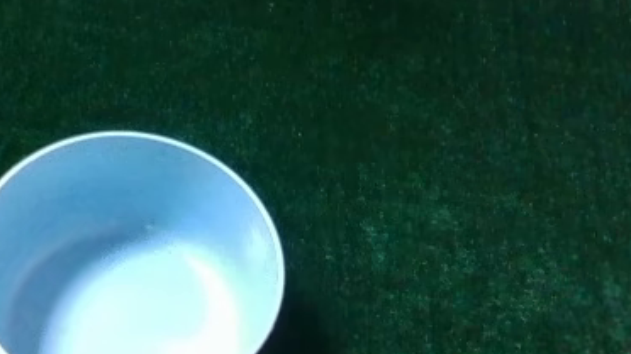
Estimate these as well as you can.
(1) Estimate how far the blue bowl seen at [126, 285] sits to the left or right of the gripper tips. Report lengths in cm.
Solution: 3.6 cm left or so.
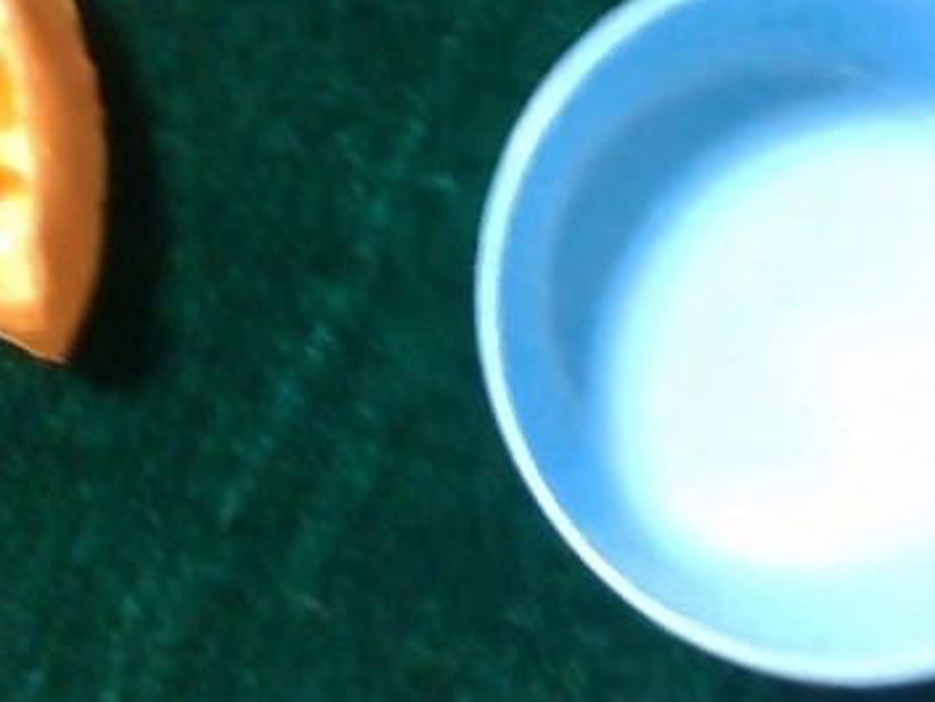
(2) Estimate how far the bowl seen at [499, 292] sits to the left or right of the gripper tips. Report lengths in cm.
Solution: 1.1 cm right or so.
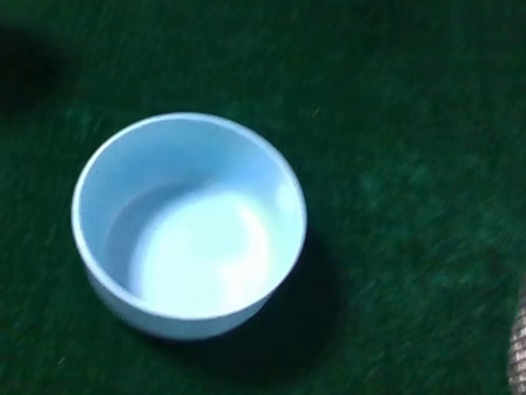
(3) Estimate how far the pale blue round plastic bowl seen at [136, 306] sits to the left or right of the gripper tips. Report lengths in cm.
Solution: 3.9 cm left or so.
